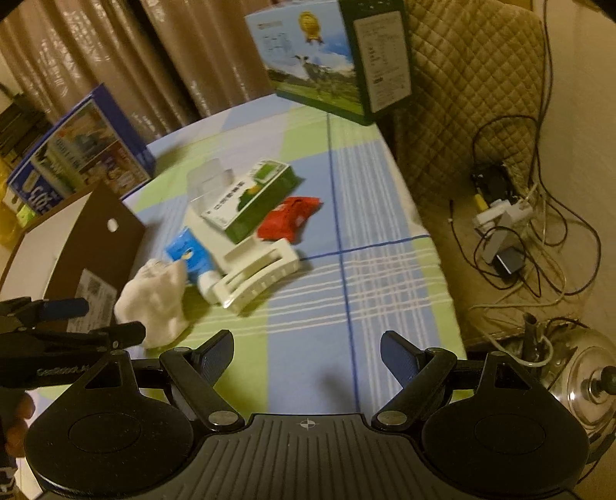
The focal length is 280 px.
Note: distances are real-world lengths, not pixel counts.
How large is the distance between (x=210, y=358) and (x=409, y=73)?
470mm

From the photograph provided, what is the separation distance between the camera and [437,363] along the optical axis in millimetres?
81

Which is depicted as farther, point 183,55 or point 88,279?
point 183,55

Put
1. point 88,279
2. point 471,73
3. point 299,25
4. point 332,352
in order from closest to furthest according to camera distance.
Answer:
point 332,352 < point 88,279 < point 299,25 < point 471,73

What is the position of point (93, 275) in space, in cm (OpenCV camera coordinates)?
(-27.2, 1.2, 29.4)

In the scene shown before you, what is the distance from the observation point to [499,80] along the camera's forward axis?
0.421 m

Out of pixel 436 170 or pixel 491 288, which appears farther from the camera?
pixel 436 170

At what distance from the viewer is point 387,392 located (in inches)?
7.96

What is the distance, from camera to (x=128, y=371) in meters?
0.068

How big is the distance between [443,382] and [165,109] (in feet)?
5.701

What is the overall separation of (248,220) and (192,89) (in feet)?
4.524

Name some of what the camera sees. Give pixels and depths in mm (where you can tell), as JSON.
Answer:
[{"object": "power strip", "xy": [500, 215]}, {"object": "steel kettle", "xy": [585, 377]}, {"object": "padded chair", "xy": [473, 77], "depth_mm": 436}]

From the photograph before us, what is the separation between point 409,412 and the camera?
0.059 meters

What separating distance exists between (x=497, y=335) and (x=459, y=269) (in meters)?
0.169

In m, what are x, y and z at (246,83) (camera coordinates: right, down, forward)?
(-0.311, -0.944, 1.254)

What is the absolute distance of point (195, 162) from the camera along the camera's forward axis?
0.478 meters

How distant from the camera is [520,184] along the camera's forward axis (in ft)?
1.969

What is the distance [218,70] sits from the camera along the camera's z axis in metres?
1.189
